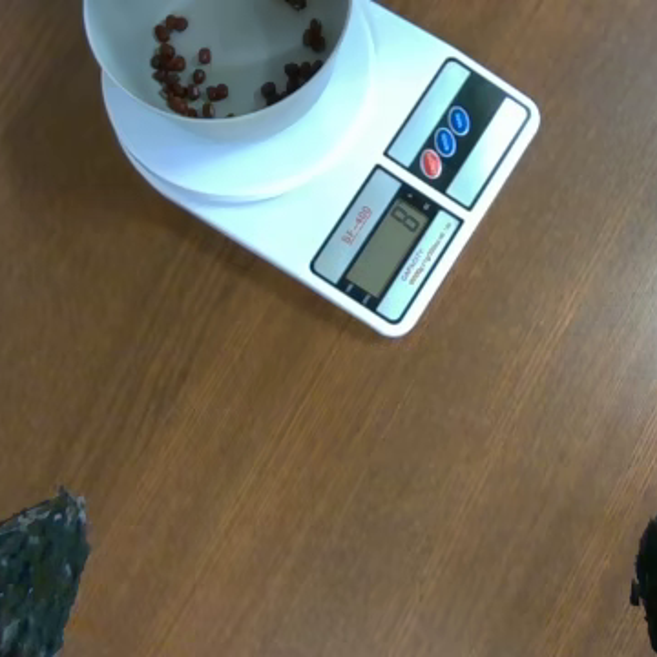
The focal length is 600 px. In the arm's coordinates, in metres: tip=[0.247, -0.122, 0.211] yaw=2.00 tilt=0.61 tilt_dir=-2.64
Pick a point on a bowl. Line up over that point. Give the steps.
Bowl: pixel (250, 30)
Spot straight below the gripper: (390, 458)
Error right in the picture ≈ -0.072 m
Error up in the picture ≈ 0.219 m
Picture right, in the arm's axes = (cos(yaw), sin(yaw)) = (cos(2.00), sin(2.00)) = (-0.416, 0.909)
Picture up, in the arm's axes = (-sin(yaw), cos(yaw)) = (-0.909, -0.416)
Move = error right · picture right + error up · picture up = -0.072 · (-0.416, 0.909) + 0.219 · (-0.909, -0.416) = (-0.169, -0.157) m
New position = tip + move = (0.247, -0.122) + (-0.169, -0.157) = (0.078, -0.279) m
Length of the move = √((-0.169)² + (-0.157)²) = 0.231 m
Lined up already (within 0.02 m)? 0.231 ≥ 0.02, so no
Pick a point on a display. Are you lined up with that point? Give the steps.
Display: pixel (404, 221)
Spot straight below the gripper: (390, 458)
Error right in the picture ≈ 0.007 m
Error up in the picture ≈ 0.123 m
Picture right, in the arm's axes = (cos(yaw), sin(yaw)) = (cos(2.00), sin(2.00)) = (-0.416, 0.909)
Picture up, in the arm's axes = (-sin(yaw), cos(yaw)) = (-0.909, -0.416)
Move = error right · picture right + error up · picture up = 0.007 · (-0.416, 0.909) + 0.123 · (-0.909, -0.416) = (-0.115, -0.045) m
New position = tip + move = (0.247, -0.122) + (-0.115, -0.045) = (0.132, -0.167) m
Length of the move = √((-0.115)² + (-0.045)²) = 0.123 m
Lined up (within 0.02 m)? 0.123 ≥ 0.02, so no
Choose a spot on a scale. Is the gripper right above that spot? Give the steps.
Scale: pixel (353, 198)
Spot straight below the gripper: (390, 458)
Error right in the picture ≈ -0.019 m
Error up in the picture ≈ 0.135 m
Picture right, in the arm's axes = (cos(yaw), sin(yaw)) = (cos(2.00), sin(2.00)) = (-0.416, 0.909)
Picture up, in the arm's axes = (-sin(yaw), cos(yaw)) = (-0.909, -0.416)
Move = error right · picture right + error up · picture up = -0.019 · (-0.416, 0.909) + 0.135 · (-0.909, -0.416) = (-0.115, -0.073) m
New position = tip + move = (0.247, -0.122) + (-0.115, -0.073) = (0.132, -0.195) m
Length of the move = √((-0.115)² + (-0.073)²) = 0.136 m
Lined up (within 0.02 m)? 0.136 ≥ 0.02, so no
